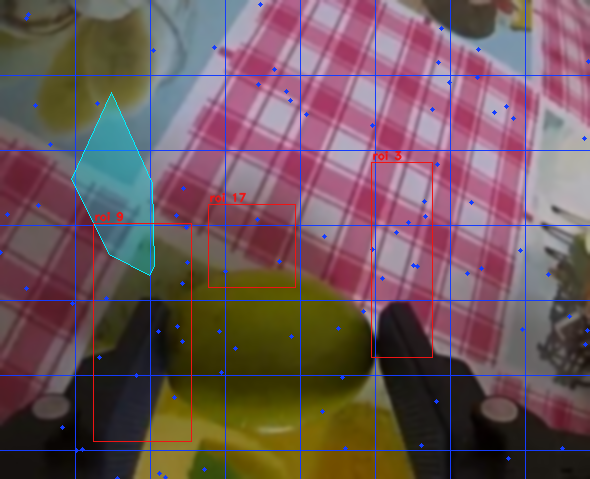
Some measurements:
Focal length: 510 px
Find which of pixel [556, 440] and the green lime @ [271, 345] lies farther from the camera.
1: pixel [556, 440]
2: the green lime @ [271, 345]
2
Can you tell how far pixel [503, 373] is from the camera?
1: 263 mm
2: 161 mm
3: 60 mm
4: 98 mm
2
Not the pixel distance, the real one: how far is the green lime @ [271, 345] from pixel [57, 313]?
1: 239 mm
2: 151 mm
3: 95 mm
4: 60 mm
4
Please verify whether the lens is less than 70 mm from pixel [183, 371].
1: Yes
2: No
2
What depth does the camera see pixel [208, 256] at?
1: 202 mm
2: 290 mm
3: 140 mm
3
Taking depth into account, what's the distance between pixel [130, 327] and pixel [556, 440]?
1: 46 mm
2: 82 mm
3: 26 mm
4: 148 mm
2
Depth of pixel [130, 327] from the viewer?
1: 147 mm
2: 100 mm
2
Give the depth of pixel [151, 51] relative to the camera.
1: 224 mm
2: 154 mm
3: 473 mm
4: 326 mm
2
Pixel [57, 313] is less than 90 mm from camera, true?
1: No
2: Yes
1
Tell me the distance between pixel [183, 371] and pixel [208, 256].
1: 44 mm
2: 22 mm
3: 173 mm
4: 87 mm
1
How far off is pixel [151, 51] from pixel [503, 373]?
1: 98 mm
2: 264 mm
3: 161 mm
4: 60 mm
3
